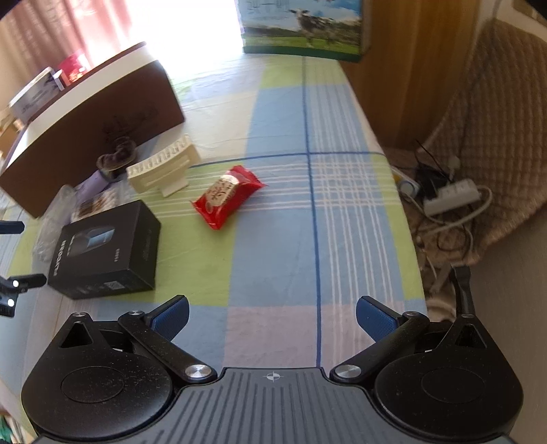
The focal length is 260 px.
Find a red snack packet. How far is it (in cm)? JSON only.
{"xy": [230, 190], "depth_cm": 23.5}
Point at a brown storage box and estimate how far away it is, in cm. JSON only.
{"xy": [65, 161], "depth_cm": 28.6}
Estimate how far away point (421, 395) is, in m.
0.043
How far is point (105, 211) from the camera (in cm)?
22.7
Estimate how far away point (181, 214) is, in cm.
26.5
